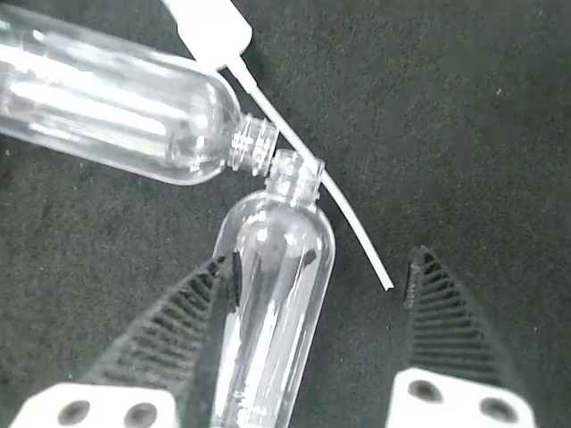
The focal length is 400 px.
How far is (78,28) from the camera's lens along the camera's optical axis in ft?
0.450

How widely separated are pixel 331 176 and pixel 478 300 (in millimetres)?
81

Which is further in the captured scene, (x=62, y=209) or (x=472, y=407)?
(x=62, y=209)

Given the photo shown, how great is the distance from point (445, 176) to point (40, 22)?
0.533ft

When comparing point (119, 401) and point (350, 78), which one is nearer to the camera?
point (119, 401)

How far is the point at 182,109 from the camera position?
13.4cm

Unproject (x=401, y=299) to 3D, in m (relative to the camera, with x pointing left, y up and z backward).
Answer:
(-0.051, -0.038, -0.170)

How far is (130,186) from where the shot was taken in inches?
6.61

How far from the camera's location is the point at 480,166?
174 mm

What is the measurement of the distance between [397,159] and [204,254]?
9.1cm

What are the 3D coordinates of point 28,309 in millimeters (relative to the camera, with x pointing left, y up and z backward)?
(102, -41, -165)

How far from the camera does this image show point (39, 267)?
0.543ft

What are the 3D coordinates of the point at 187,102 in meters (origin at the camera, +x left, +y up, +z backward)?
(0.031, 0.036, -0.135)

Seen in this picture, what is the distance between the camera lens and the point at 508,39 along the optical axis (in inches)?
6.91

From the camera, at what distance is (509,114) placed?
0.573 feet

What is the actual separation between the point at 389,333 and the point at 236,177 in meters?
0.091

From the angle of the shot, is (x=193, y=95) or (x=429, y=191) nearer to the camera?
(x=193, y=95)

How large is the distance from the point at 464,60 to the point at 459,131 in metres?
0.031

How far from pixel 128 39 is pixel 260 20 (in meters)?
0.056

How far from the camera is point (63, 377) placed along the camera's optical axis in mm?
165

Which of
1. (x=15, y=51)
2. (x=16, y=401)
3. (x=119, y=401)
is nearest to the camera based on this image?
(x=119, y=401)

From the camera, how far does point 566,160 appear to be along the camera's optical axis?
174 mm

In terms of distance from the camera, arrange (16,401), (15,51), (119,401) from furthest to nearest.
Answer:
1. (16,401)
2. (15,51)
3. (119,401)
